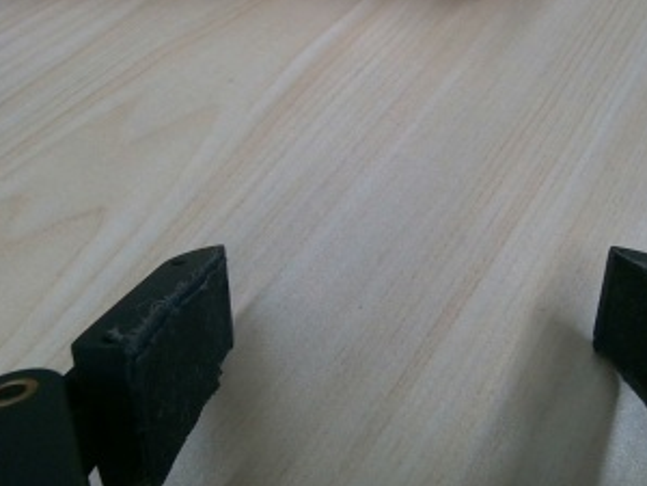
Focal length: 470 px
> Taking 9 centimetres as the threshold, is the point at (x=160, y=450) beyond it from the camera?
No
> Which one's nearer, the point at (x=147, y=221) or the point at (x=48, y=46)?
The point at (x=147, y=221)
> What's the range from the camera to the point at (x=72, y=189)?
13.0 centimetres
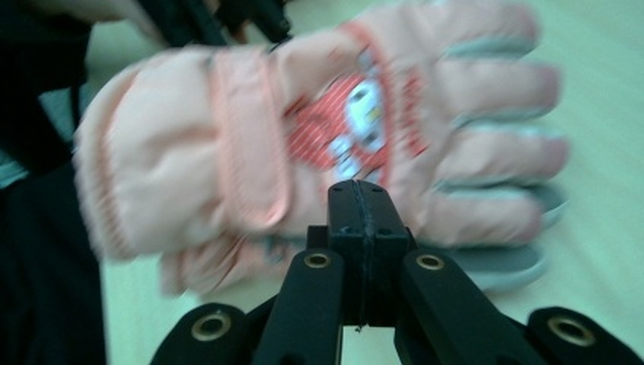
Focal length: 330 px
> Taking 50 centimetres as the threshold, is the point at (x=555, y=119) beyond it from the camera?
No
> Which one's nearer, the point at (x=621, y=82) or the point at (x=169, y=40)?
The point at (x=169, y=40)
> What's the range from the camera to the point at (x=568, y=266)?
17.0 centimetres
